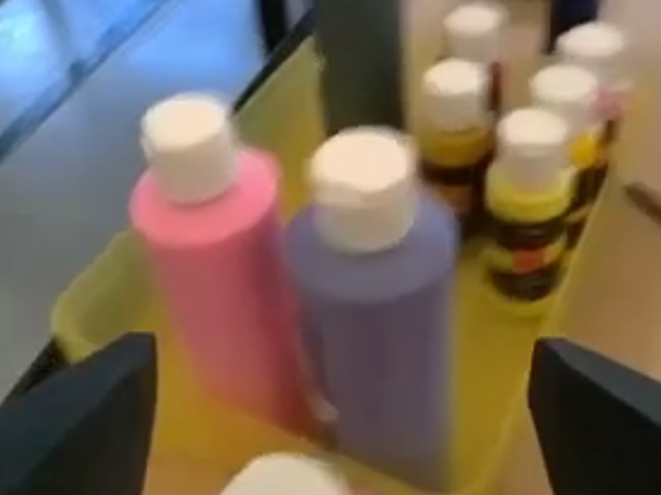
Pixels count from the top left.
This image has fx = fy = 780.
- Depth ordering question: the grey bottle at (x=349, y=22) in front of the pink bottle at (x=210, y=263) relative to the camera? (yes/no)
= No.
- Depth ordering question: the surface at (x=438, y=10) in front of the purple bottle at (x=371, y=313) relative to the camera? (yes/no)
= No.
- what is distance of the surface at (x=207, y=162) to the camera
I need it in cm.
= 22.9
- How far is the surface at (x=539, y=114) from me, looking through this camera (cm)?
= 31.9
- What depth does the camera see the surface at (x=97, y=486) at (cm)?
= 8.1
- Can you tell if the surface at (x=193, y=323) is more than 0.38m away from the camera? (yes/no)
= No.
